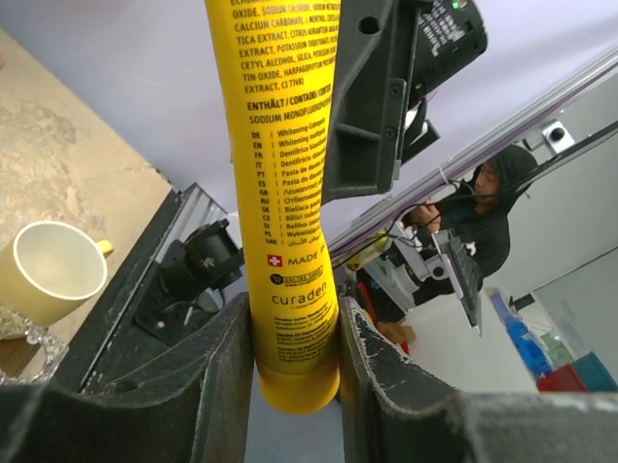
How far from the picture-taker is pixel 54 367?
338 millimetres

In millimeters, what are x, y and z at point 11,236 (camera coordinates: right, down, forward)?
(-346, 6, 492)

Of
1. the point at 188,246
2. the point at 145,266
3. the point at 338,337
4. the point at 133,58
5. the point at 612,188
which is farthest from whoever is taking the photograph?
the point at 612,188

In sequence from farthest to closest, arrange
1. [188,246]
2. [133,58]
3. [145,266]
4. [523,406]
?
[133,58], [145,266], [188,246], [523,406]

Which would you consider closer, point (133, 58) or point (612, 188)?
point (133, 58)

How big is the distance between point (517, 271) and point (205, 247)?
273.7 cm

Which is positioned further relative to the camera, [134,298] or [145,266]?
[145,266]

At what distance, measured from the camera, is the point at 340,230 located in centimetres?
94.2

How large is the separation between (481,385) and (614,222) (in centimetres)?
133.3

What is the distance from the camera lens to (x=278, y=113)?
8.8 centimetres

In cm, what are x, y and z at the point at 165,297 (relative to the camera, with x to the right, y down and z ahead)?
(-21.0, 9.6, 62.0)

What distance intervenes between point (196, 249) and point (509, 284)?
279.0 centimetres

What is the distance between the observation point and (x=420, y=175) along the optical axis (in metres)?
0.86

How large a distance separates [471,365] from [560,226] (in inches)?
41.88

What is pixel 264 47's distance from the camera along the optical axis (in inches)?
3.21

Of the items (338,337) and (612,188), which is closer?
(338,337)

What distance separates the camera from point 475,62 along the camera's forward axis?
0.73 m

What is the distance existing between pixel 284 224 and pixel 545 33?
0.81 m

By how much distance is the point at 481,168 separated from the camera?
1652mm

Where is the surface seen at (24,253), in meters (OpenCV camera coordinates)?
(-0.258, 0.020, 0.385)

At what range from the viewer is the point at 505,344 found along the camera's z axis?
8.801 feet

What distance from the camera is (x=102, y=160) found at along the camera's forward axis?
69.7 centimetres

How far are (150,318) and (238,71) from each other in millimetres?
555
